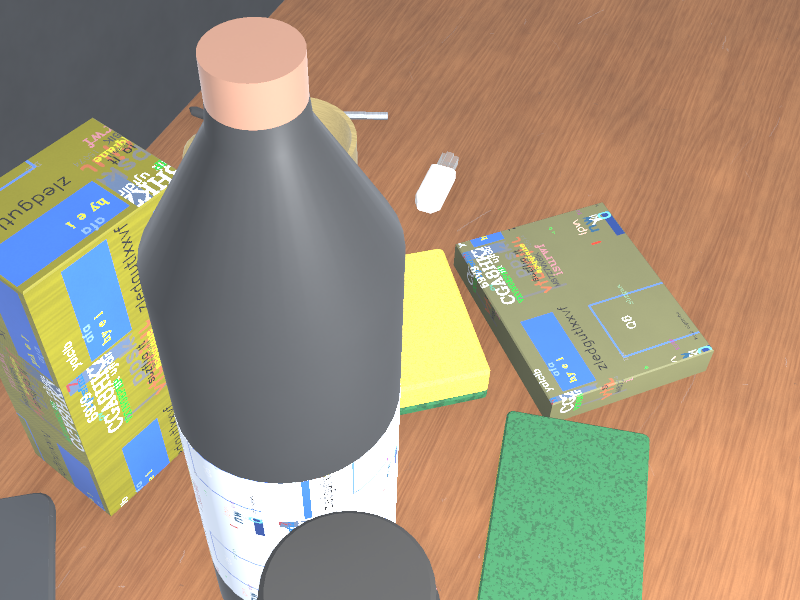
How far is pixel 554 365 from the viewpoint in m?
0.575

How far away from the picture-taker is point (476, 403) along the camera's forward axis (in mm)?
582

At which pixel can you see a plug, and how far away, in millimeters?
[437, 184], 681 millimeters

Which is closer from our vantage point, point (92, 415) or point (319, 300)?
point (319, 300)

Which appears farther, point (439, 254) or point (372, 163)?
point (372, 163)

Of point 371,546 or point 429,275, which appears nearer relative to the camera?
point 371,546

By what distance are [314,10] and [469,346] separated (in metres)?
0.374

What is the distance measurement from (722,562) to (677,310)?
0.150m

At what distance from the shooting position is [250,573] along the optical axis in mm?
435

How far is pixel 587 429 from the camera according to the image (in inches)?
21.02

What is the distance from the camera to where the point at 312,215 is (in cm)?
30.0

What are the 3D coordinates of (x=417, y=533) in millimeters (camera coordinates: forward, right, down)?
(529, 9, 120)

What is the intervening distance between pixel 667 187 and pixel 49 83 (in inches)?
29.01

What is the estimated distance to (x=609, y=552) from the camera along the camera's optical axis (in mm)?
489

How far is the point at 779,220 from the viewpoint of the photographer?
683 mm

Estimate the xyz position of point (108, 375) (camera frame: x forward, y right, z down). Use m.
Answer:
(0.468, -0.133, 0.034)

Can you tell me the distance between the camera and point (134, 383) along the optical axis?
48.8 centimetres

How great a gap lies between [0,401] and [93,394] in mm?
140
